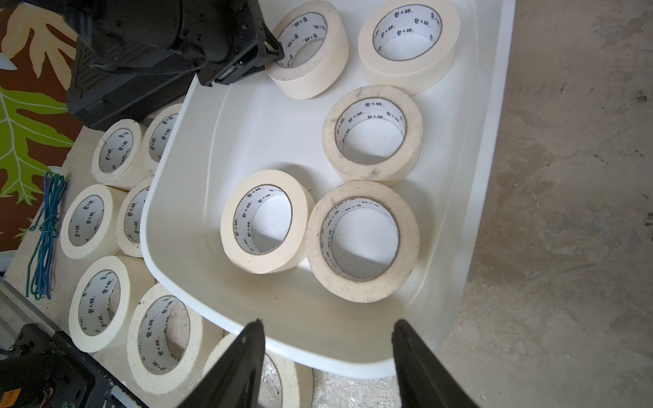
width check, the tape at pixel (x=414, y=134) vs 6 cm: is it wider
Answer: yes
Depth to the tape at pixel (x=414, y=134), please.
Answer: about 24.4 cm
